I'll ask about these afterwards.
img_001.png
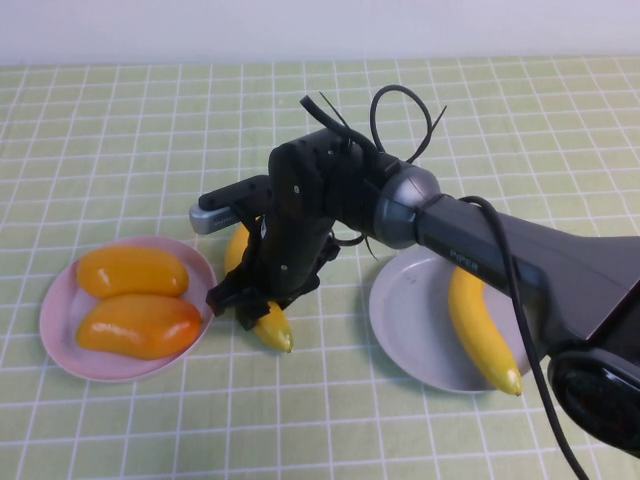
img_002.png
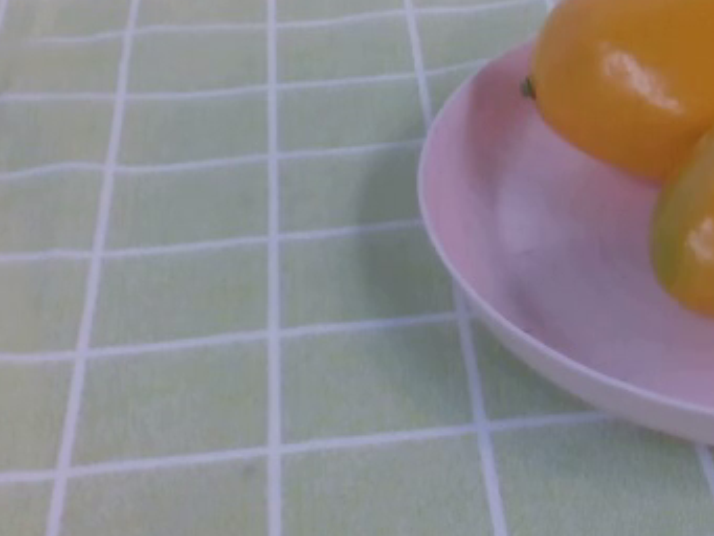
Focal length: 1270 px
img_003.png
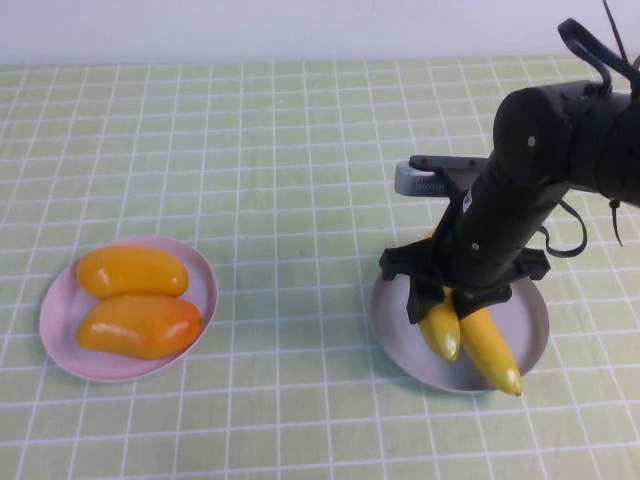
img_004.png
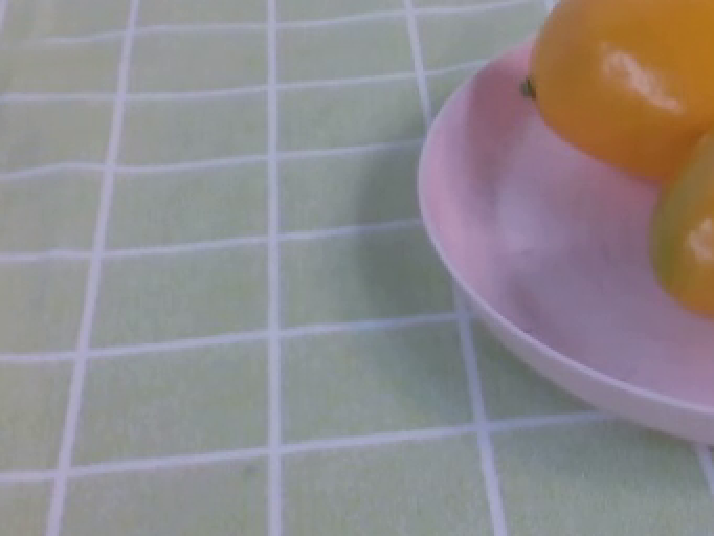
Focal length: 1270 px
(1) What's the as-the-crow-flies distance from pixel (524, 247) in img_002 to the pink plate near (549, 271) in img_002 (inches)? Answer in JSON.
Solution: {"result_in": 0.5}
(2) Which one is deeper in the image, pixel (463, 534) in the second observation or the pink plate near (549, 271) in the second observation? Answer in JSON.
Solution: {"result": "pink plate near (549, 271) in the second observation"}
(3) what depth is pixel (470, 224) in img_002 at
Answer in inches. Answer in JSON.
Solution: {"result_in": 13.5}
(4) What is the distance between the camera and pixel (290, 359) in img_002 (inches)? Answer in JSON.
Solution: {"result_in": 12.5}
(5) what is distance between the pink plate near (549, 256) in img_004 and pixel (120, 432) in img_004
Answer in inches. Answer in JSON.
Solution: {"result_in": 4.7}
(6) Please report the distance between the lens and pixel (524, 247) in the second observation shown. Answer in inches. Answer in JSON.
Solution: {"result_in": 13.4}
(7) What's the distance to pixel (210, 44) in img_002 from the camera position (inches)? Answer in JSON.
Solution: {"result_in": 17.5}
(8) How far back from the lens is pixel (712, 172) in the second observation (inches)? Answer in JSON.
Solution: {"result_in": 11.0}
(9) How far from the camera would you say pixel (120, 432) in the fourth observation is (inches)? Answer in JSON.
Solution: {"result_in": 12.0}
